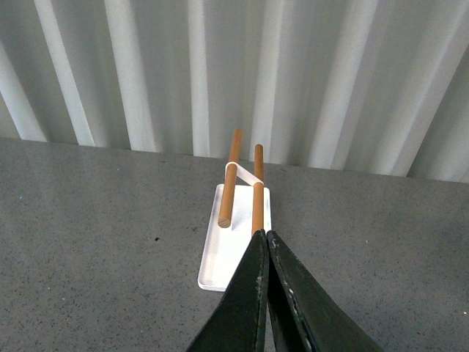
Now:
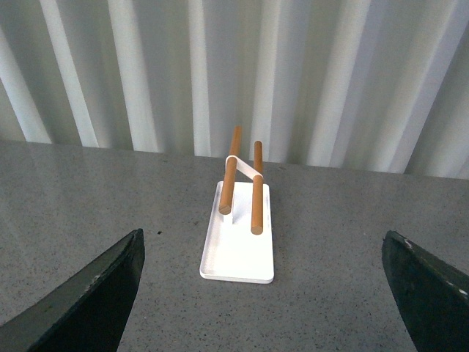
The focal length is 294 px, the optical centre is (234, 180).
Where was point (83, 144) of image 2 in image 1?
[79, 143]
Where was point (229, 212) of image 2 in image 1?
[228, 225]
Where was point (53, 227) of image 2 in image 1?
[47, 233]
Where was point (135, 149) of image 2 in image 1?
[133, 148]
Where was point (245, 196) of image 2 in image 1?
[244, 201]
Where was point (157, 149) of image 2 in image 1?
[155, 149]
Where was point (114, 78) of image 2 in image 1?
[111, 75]
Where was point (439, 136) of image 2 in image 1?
[444, 139]
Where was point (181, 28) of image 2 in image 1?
[180, 25]
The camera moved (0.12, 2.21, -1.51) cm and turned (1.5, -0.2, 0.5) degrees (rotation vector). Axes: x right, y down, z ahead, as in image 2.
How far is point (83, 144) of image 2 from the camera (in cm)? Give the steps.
In image 1: (79, 143)
Lens distortion: small
Corrected for the turn = (79, 143) rotated by (-1.5, 0.2, -0.5) degrees = (80, 152)
Shift in y = 152 − 144 = 8 px, too small to triangulate
Estimated depth ≈ 75.9 cm
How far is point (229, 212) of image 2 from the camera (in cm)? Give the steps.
In image 1: (228, 225)
Lens distortion: small
Corrected for the turn = (228, 225) rotated by (-1.5, 0.2, -0.5) degrees = (229, 233)
Shift in y = 233 − 212 = 21 px
Pixels from centre = 233 − 180 = 53 px
Depth = (focal length × move down − pixels from centre × move ahead) ÷ shift = (294 × 2.21 − 53 × (-1.51)) ÷ 21 = (649.74 − (-80.03)) ÷ 21 = 729.77 ÷ 21 = 34.8 cm
